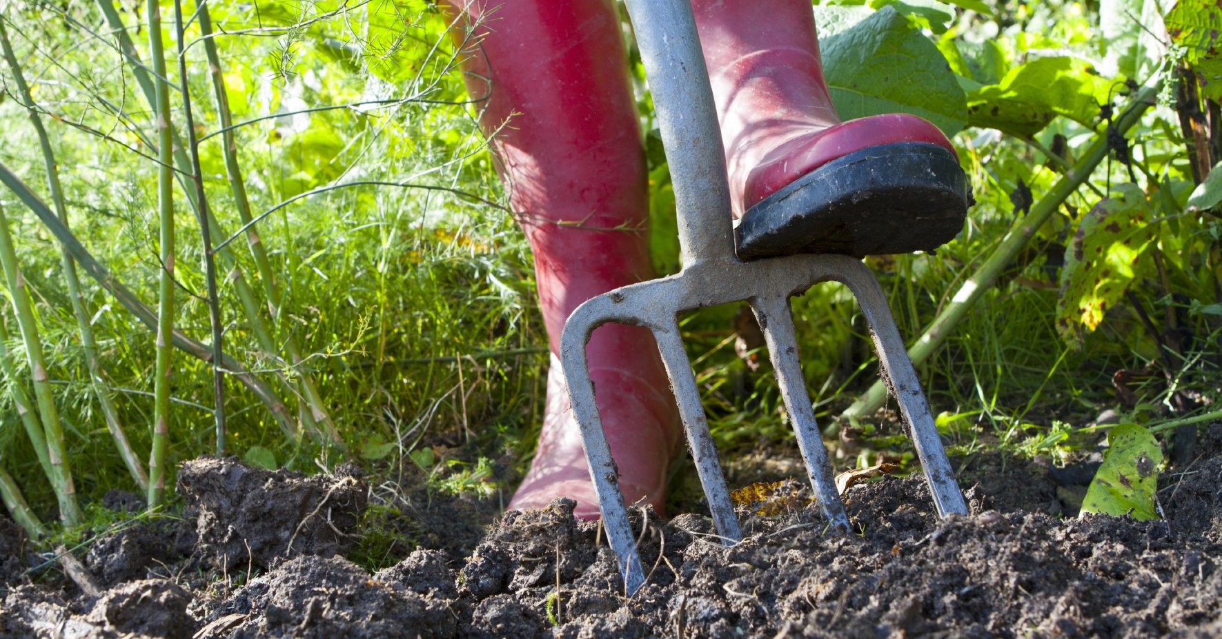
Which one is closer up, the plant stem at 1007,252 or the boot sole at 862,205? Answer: boot sole
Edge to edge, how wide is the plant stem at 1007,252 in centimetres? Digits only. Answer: 1.2
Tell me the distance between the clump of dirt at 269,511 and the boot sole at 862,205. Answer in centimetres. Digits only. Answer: 39.0
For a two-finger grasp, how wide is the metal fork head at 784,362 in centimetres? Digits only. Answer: 19.8
